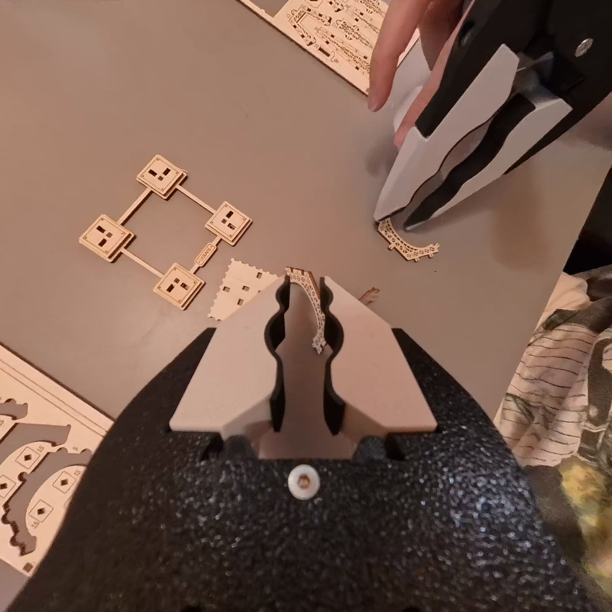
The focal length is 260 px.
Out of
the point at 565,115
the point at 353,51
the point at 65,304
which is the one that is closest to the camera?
the point at 565,115

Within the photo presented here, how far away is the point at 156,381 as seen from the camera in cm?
7.5

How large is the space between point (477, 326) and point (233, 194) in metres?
0.226

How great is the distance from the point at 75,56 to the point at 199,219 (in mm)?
153

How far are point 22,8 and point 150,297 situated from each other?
237 mm

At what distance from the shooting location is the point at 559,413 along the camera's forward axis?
0.676 feet

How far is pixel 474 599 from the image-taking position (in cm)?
3.8

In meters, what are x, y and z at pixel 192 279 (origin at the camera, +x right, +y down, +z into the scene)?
(-0.080, -0.019, 0.182)

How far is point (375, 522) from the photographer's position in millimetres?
45

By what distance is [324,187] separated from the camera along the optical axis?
0.211 m

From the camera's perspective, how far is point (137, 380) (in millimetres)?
173

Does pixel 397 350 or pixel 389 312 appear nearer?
pixel 397 350

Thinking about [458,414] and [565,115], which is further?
[565,115]

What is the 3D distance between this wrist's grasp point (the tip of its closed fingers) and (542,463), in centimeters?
23.6

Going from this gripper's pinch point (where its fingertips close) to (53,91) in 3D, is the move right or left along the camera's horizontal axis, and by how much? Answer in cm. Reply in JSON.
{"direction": "left", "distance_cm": 18.4}

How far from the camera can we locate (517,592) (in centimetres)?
3.8

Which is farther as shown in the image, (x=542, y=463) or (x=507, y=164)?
(x=542, y=463)

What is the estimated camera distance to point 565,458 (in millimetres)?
193

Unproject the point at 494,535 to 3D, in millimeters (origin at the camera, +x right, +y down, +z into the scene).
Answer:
(32, 39, 44)

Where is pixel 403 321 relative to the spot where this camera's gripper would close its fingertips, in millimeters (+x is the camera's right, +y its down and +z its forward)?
(78, 27, 55)

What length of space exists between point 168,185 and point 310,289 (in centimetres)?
12.8

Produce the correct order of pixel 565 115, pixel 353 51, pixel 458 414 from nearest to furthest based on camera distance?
pixel 458 414
pixel 565 115
pixel 353 51

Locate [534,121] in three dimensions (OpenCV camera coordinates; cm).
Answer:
(12.3, -10.0, 13.9)

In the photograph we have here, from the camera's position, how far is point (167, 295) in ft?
0.582

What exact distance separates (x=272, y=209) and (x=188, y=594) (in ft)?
0.665

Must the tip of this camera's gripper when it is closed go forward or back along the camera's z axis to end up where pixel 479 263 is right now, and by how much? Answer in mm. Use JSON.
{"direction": "forward", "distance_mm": 71}

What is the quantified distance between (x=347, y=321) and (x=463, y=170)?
0.147m
